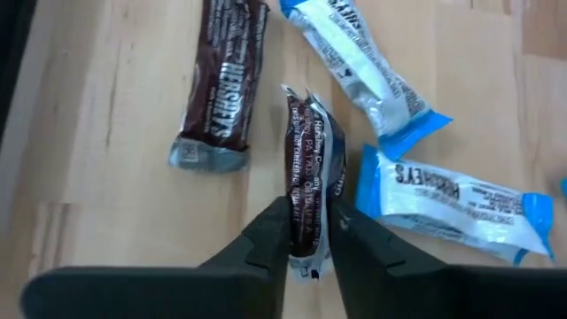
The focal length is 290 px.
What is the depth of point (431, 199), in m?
0.113
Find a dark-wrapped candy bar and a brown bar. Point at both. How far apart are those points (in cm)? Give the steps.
Dark-wrapped candy bar: at (308, 173), depth ≈ 9.5 cm
Brown bar: at (221, 84), depth ≈ 11.4 cm
Offset in the image plane ≈ 4.8 cm
Depth offset = 11.4 − 9.5 = 1.9 cm
Straight-line distance = √(offset in the image plane² + depth offset²) = √(4.8² + 1.9²) = 5.2 cm
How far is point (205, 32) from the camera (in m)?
0.115
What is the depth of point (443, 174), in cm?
12.1
